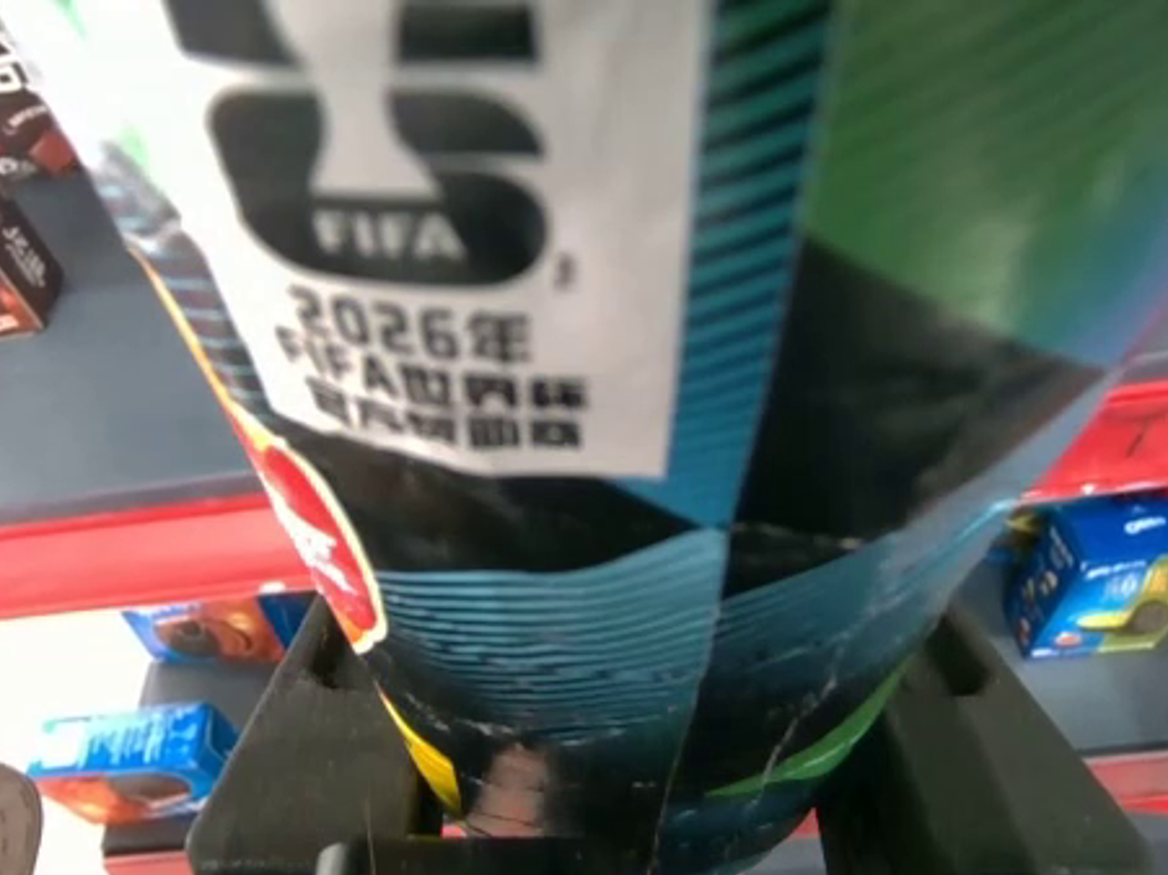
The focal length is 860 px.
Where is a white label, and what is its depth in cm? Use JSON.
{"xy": [426, 177], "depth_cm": 3.4}
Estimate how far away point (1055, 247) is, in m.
0.04
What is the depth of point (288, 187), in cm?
3.6
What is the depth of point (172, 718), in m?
0.59
